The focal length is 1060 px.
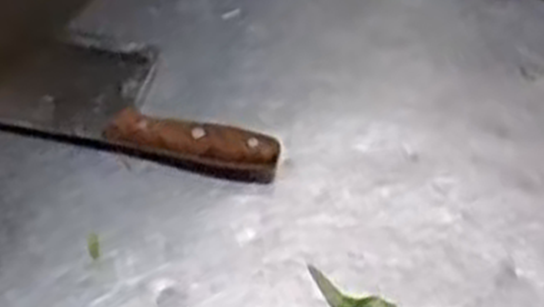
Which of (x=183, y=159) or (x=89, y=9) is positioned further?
(x=89, y=9)

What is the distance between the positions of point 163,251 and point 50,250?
0.240 ft

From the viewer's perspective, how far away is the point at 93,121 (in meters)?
0.729

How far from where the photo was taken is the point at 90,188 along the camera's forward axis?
709 mm

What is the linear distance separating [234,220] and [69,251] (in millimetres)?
109

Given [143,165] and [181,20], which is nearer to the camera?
[143,165]

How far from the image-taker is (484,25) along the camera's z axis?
82.5 cm

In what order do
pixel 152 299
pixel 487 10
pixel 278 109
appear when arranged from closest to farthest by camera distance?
1. pixel 152 299
2. pixel 278 109
3. pixel 487 10

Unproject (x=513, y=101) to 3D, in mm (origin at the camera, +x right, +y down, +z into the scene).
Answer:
(175, -38, 768)

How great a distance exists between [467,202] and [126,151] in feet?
0.763

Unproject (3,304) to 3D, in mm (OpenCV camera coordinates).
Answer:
(-167, 94, 664)

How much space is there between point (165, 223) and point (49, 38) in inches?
7.08

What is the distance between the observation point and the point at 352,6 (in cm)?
82.9

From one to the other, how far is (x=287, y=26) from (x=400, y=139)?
0.131 meters

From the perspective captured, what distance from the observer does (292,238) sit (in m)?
0.702

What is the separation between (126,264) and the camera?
0.682m

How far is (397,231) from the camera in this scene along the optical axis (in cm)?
70.1

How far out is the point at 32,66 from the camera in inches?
30.12

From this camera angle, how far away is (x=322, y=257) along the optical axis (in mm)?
692

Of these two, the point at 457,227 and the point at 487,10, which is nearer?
the point at 457,227

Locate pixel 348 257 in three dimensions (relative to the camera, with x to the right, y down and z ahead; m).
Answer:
(0.050, 0.067, 0.689)

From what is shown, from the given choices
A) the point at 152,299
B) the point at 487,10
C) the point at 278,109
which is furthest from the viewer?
the point at 487,10

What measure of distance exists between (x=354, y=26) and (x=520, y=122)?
14.7 cm
